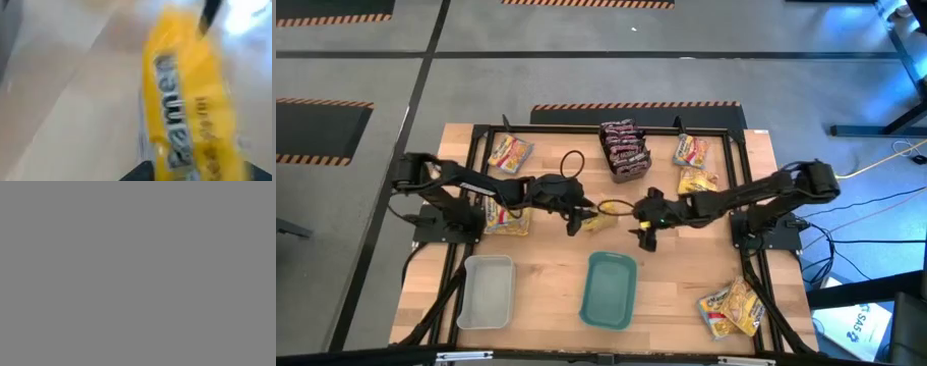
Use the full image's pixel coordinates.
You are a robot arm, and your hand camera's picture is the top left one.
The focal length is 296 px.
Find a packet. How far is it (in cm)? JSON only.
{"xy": [193, 158], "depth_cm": 9.5}
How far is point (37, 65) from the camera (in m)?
0.24
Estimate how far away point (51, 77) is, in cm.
23.4
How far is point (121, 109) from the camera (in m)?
0.24
